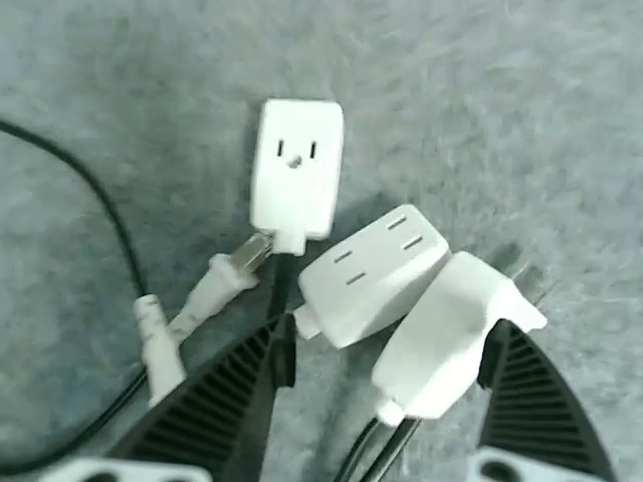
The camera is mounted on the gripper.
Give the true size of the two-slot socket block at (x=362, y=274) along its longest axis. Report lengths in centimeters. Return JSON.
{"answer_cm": 5.2}
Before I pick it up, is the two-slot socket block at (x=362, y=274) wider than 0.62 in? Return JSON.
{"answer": true}
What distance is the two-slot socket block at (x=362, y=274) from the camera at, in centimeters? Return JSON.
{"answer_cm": 15.1}
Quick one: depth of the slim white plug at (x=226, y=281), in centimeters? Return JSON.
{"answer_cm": 15.9}
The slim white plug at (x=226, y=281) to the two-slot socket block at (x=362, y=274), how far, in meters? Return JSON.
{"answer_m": 0.048}
